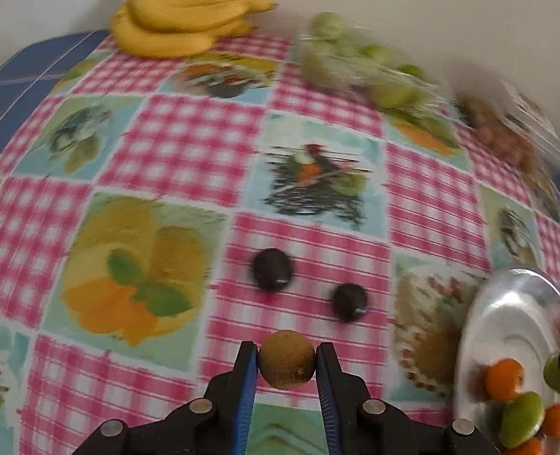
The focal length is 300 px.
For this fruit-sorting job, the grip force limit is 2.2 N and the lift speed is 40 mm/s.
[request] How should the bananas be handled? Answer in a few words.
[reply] Gently, to avoid bruising them.
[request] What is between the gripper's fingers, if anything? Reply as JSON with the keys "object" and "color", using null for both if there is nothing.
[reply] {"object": "small round item", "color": "brown"}
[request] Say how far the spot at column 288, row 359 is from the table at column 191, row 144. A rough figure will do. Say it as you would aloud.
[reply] twenty centimetres
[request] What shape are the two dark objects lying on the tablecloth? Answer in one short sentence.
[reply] They are both roughly round.
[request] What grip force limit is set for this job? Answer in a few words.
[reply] 2.2 N
